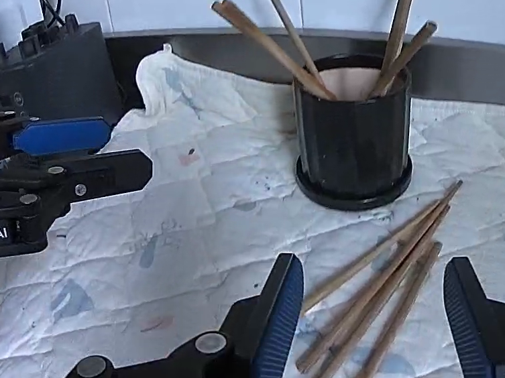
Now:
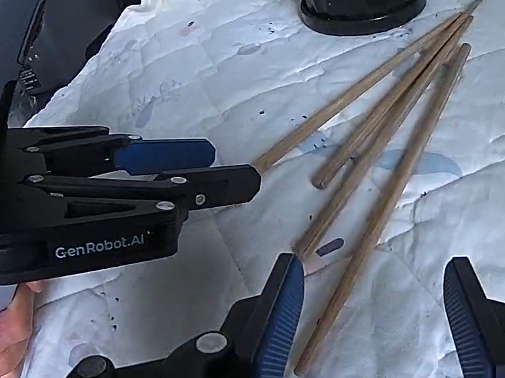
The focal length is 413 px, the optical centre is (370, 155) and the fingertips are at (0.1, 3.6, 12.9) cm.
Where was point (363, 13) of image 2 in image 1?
[353, 191]
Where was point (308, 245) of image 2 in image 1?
out of view
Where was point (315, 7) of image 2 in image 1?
[310, 176]
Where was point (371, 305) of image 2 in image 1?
out of view
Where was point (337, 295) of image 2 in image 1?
out of view
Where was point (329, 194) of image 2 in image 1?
out of view
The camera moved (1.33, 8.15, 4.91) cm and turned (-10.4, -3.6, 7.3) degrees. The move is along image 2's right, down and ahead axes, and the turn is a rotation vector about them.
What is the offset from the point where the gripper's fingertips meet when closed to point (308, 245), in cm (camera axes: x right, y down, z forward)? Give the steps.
Match in image 1: out of view, so can't triangulate
Estimated depth ≈ 18.6 cm
Right of the camera ≈ -2.9 cm
Down from the camera ≈ 4.2 cm
Offset = (right, down, depth) − fingertips = (-2.9, 4.2, 18.6) − (0.1, 3.6, 12.9) = (-3.0, 0.6, 5.7) cm
Between the fingers? no
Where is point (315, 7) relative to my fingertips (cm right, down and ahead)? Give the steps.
Match in image 1: (310, 176)
Lens distortion: too large to triangulate
Estimated depth ≈ 33.6 cm
Right of the camera ≈ -4.7 cm
Down from the camera ≈ -12.7 cm
Offset = (right, down, depth) − fingertips = (-4.7, -12.7, 33.6) − (0.1, 3.6, 12.9) = (-4.8, -16.3, 20.7) cm
Between the fingers? no
